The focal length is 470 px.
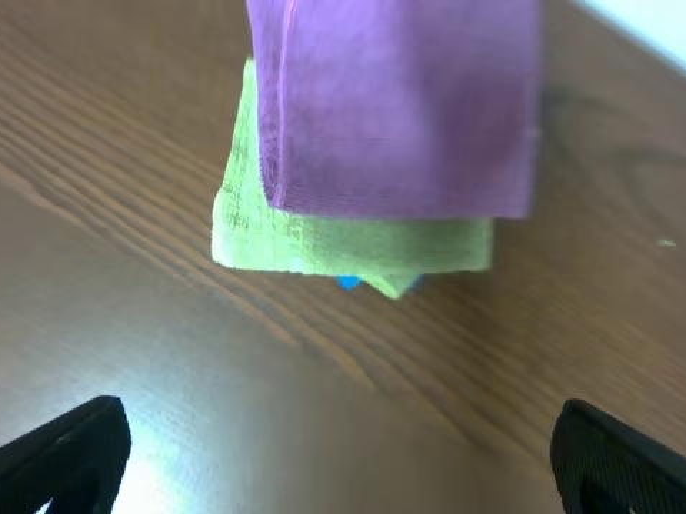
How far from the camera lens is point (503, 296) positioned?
13.41 inches

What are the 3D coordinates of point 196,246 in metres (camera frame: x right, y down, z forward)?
(-0.098, -0.007, 0.310)

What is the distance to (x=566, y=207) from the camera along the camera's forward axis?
0.35 metres

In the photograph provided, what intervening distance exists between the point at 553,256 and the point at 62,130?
0.36 metres

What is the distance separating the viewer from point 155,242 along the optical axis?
305 mm

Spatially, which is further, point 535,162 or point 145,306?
point 535,162

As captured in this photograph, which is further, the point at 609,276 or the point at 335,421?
the point at 609,276

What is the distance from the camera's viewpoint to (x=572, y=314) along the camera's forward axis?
34.8cm

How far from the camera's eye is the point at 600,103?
1.208 feet

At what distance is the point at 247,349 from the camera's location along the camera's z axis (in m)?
0.31

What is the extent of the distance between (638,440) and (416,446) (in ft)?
0.88

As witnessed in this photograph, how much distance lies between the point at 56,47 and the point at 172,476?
0.965ft

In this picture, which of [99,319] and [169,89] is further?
[169,89]

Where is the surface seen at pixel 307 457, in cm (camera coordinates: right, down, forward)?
(-2.3, 13.4, 30.9)

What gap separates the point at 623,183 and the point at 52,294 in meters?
0.42

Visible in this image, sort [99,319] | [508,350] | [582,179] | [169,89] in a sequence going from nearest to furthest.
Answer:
[99,319], [169,89], [508,350], [582,179]

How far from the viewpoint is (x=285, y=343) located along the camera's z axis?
0.31 meters

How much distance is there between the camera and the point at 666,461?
67 mm

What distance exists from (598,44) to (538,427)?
11.96 inches

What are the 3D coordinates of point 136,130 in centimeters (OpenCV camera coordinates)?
(-13.9, -8.5, 31.0)

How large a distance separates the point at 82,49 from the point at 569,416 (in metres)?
0.36

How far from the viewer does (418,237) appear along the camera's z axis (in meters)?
0.26

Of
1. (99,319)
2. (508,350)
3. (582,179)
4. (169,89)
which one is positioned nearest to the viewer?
(99,319)
